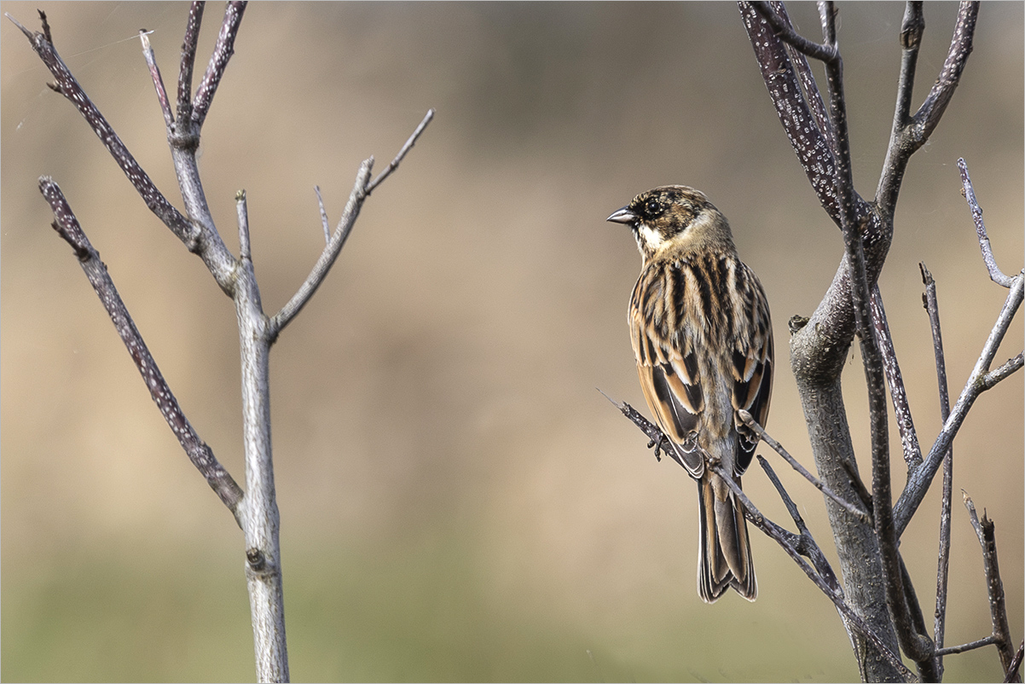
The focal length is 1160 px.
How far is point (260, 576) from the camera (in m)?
0.22
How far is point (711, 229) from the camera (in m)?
0.46
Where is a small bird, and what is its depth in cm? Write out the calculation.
Location: (703, 361)
Edges: (675, 186), (737, 592)
Apparent size = √((737 - 675)² + (592 - 186)²) = 411 px
Physical size ≈ 14.2 cm
Distance from the camera = focal length × physical size / apparent size = 1160 × 14.2 / 411 = 40.1 cm
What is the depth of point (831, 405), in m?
0.28
